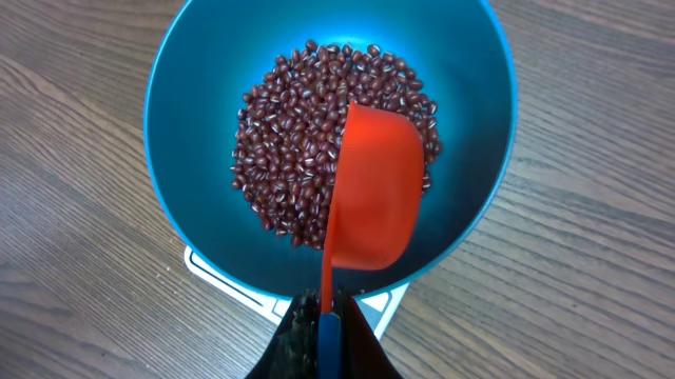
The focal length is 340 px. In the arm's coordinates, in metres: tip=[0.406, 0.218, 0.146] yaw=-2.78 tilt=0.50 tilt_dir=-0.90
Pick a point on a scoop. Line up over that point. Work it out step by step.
Scoop: pixel (381, 163)
Going straight down, the gripper lands at: (357, 271)
Error right in the picture ≈ 0.012 m
Error up in the picture ≈ 0.044 m
Picture right, in the arm's axes = (cos(yaw), sin(yaw)) = (cos(-2.78), sin(-2.78)) = (-0.935, -0.354)
Picture up, in the arm's axes = (-sin(yaw), cos(yaw)) = (0.354, -0.935)
Move = error right × picture right + error up × picture up = 0.012 × (-0.935, -0.354) + 0.044 × (0.354, -0.935) = (0.004, -0.045) m
New position = tip + move = (0.406, 0.218) + (0.004, -0.045) = (0.410, 0.173) m
Length of the move = √(0.004² + (-0.045)²) = 0.045 m
Lined up to begin with (within 0.02 m)? 0.045 ≥ 0.02, so no
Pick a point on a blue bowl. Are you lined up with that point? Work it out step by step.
Blue bowl: pixel (228, 36)
Going straight down, the gripper lands at: (357, 271)
Error right in the picture ≈ -0.072 m
Error up in the picture ≈ 0.123 m
Picture right, in the arm's axes = (cos(yaw), sin(yaw)) = (cos(-2.78), sin(-2.78)) = (-0.935, -0.354)
Picture up, in the arm's axes = (-sin(yaw), cos(yaw)) = (0.354, -0.935)
Move = error right × picture right + error up × picture up = -0.072 × (-0.935, -0.354) + 0.123 × (0.354, -0.935) = (0.111, -0.090) m
New position = tip + move = (0.406, 0.218) + (0.111, -0.090) = (0.517, 0.128) m
Length of the move = √(0.111² + (-0.090)²) = 0.143 m
Lined up (within 0.02 m)? 0.143 ≥ 0.02, so no
